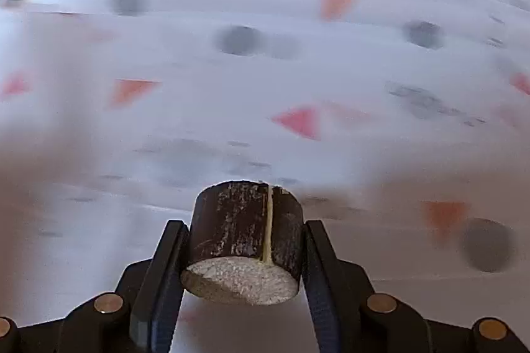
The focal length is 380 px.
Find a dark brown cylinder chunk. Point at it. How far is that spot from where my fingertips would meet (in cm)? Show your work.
Where the fingertips would meet: pixel (245, 233), depth ≈ 12.9 cm
Dark brown cylinder chunk: pixel (246, 231), depth ≈ 9.8 cm
Ahead = object depth - fingertip depth = 9.8 - 12.9 = -3.1 cm
Right of the fingertips ≈ 0.0 cm
Down from the fingertips ≈ -0.9 cm
Total distance = √(ahead² + right² + down²) = √((-3.1)² + 0.0² + (-0.9)²) = 3.2 cm
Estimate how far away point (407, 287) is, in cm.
13.8
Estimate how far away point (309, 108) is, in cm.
21.6
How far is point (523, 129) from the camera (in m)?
0.202
